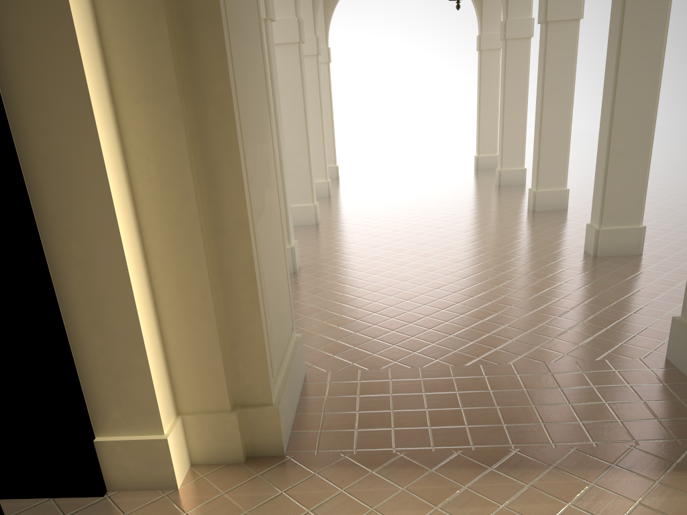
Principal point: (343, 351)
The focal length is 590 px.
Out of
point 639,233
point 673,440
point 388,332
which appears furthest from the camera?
point 639,233

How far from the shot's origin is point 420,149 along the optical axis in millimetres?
28062

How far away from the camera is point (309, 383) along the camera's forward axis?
18.7 ft

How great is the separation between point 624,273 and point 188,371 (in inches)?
255

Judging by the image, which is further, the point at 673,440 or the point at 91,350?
the point at 673,440

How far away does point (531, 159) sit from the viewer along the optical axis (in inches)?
837

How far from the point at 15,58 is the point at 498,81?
18.1 meters

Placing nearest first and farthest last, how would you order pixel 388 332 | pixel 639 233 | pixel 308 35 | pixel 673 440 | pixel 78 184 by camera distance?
pixel 78 184 → pixel 673 440 → pixel 388 332 → pixel 639 233 → pixel 308 35

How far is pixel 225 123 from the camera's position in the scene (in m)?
3.65

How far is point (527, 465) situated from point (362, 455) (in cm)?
121

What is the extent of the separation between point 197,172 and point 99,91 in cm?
70

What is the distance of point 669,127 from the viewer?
29472 mm

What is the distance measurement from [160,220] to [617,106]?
715cm

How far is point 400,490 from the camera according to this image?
4.05 m

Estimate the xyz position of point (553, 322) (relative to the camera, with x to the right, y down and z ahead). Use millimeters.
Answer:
(2383, -322, 6678)

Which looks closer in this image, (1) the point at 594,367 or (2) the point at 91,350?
(2) the point at 91,350

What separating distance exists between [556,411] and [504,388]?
0.56 meters

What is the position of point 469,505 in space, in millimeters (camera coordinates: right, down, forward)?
(829, 1015, 3853)

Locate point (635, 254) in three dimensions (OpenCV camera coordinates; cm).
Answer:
(446, -148, 898)

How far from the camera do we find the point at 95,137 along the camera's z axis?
3.34 m

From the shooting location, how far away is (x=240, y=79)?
382 centimetres

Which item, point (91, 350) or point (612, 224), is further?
point (612, 224)

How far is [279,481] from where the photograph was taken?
13.9ft
